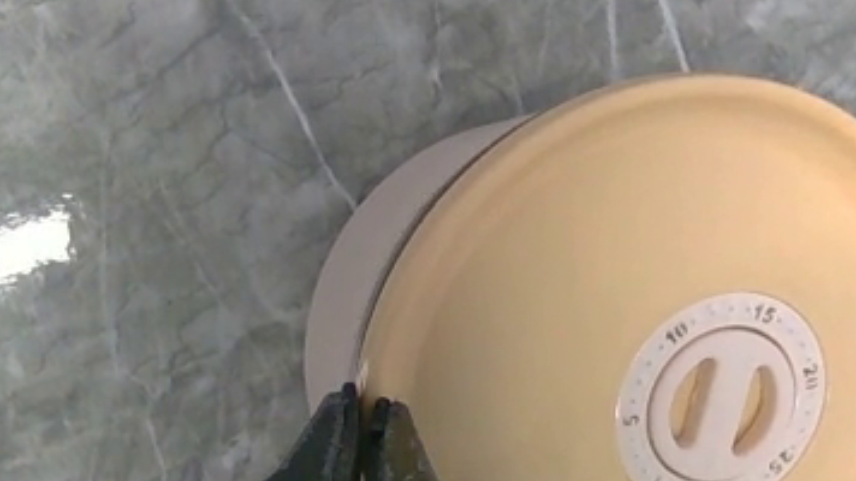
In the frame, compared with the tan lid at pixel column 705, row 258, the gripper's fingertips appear lower.
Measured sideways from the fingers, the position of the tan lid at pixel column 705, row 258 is 6 cm to the right.
